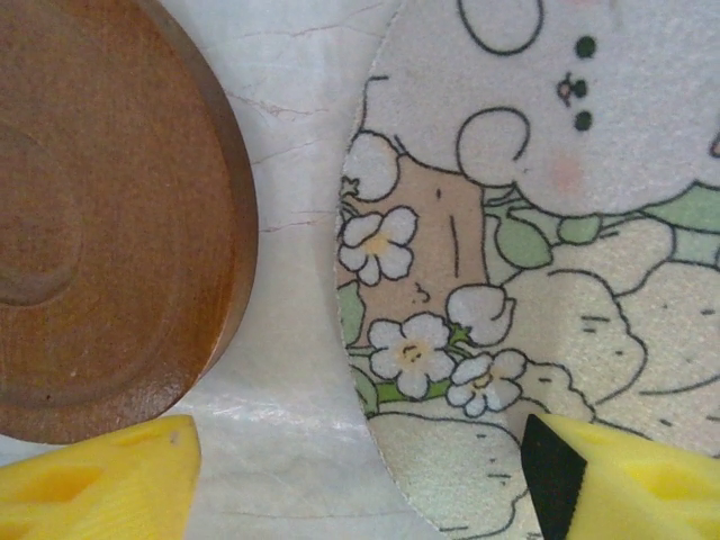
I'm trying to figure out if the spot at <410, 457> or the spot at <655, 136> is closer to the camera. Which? the spot at <655, 136>
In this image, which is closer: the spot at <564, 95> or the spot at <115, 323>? the spot at <564, 95>
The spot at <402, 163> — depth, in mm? 83 millimetres
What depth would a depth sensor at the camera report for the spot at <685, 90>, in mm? 72 millimetres
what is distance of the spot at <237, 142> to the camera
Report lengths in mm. 85 millimetres
